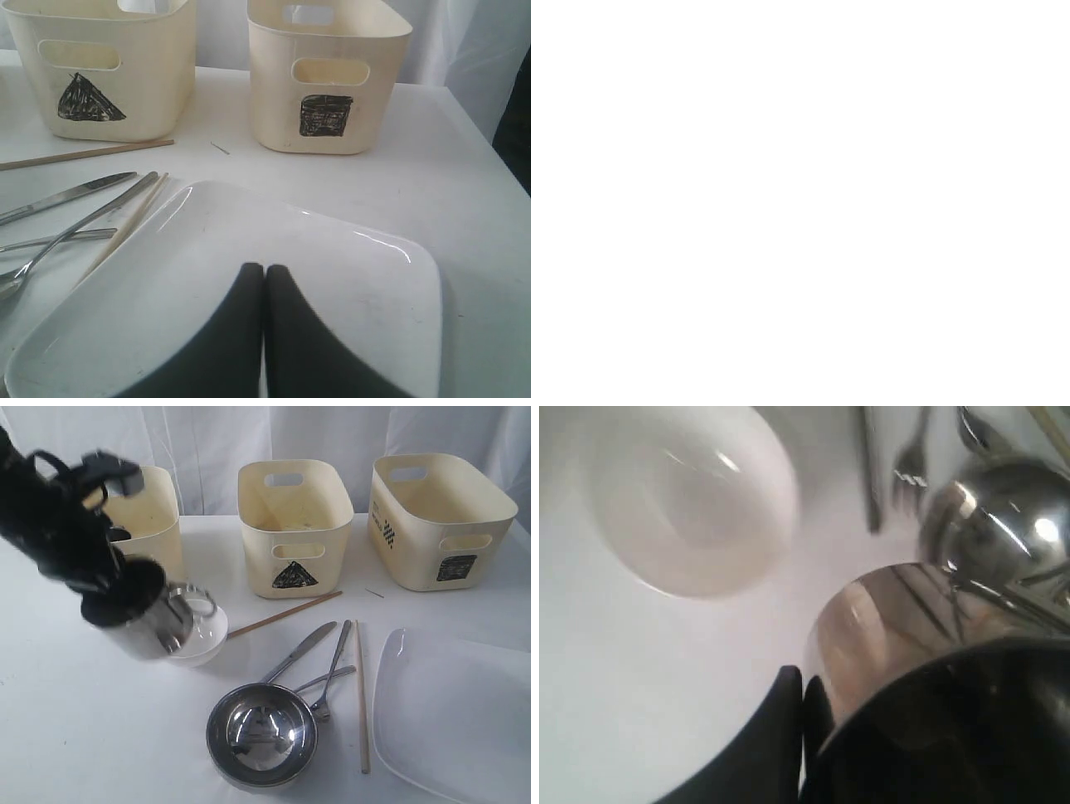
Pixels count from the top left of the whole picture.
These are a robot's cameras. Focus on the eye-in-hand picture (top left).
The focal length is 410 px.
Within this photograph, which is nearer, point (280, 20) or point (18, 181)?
point (18, 181)

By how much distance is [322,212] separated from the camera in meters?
0.421

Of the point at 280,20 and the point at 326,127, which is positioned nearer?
the point at 326,127

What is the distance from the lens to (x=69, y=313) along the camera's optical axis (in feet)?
0.962

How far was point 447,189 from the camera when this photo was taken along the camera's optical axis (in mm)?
459

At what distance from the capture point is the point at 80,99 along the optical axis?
477 millimetres

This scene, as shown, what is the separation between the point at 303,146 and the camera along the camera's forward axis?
50.2cm

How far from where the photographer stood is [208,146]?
1.696 ft

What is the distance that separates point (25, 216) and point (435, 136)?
1.636 ft

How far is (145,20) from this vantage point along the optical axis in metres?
0.419

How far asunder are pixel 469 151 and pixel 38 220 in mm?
503

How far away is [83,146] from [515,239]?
486mm

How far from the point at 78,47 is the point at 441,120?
0.501 meters

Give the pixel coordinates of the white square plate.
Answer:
(357, 291)

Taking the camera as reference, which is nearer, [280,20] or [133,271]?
[133,271]

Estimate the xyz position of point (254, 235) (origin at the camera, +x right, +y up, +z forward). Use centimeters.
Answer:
(-0.9, -5.1, 37.6)

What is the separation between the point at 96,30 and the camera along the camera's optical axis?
0.418 metres

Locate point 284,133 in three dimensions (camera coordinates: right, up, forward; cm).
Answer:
(2.5, 5.8, 49.1)
